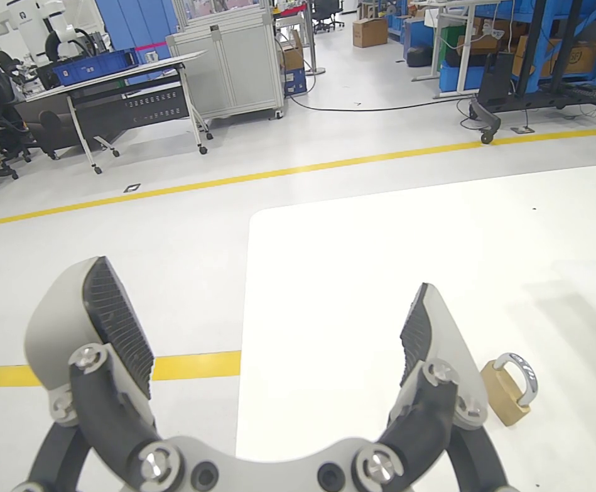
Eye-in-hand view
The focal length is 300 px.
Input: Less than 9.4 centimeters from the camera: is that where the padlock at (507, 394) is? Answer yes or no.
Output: no
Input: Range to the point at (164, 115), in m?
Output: 2.477 meters
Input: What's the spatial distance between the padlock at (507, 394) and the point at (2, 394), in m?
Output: 1.600 meters
